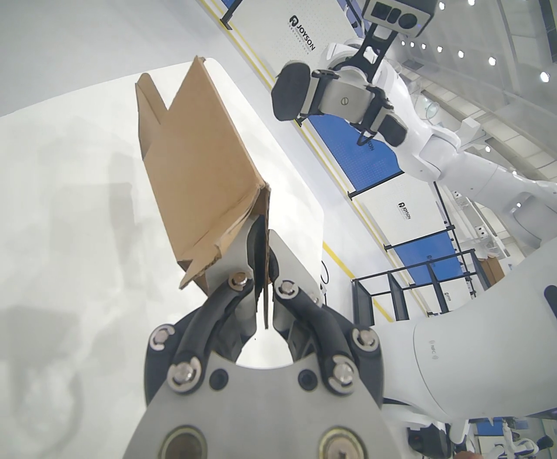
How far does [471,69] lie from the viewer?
3.758 metres

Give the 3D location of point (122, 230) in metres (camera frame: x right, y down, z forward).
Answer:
(-0.165, -0.003, 0.234)

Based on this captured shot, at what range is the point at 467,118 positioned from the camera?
395.9 cm

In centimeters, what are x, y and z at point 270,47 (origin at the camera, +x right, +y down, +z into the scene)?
(5.3, -217.1, 233.4)

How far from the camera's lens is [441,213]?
121.76 inches

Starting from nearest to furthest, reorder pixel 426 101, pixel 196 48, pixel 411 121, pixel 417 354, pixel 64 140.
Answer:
pixel 64 140, pixel 411 121, pixel 417 354, pixel 196 48, pixel 426 101

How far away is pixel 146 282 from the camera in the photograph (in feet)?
0.770

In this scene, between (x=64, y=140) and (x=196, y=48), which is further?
(x=196, y=48)

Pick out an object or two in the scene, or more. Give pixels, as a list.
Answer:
- cardboard wall [196,165]

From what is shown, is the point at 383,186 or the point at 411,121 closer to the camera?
the point at 411,121

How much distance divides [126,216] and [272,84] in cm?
295.9

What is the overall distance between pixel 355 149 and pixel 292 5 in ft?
5.983

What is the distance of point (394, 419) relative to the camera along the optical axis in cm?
45.9

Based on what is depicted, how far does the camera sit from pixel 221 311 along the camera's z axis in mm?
76

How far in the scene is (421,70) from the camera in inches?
176.76

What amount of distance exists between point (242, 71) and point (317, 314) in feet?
8.994

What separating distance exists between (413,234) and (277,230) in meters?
3.839

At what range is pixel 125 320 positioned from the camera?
0.206 metres
